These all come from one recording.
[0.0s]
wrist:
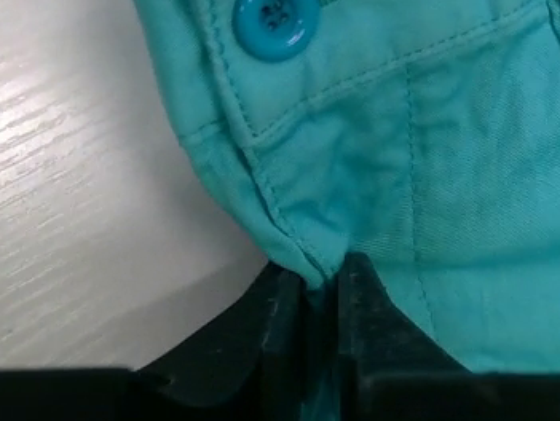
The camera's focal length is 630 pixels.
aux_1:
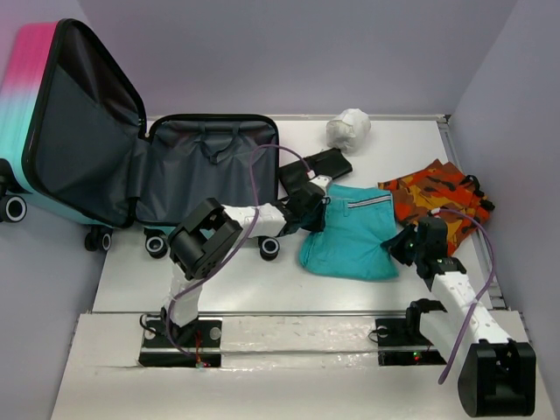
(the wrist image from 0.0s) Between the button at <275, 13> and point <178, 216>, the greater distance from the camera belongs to point <178, 216>.
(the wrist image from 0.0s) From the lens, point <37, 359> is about 5.8 in away.
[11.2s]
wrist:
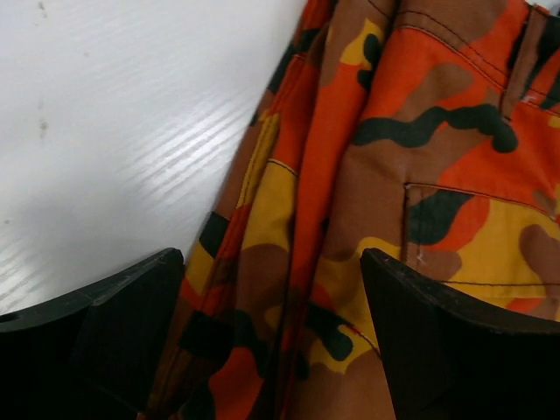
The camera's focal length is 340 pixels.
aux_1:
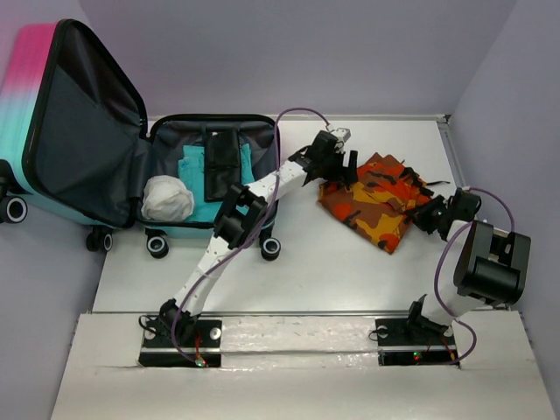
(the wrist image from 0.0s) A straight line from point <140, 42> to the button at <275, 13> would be 1.8 in long.
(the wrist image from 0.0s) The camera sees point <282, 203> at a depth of 4.9 in.
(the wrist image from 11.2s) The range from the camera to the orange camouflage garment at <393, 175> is 5.9 in.
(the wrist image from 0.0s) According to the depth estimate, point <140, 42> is 5.7 in from the camera.
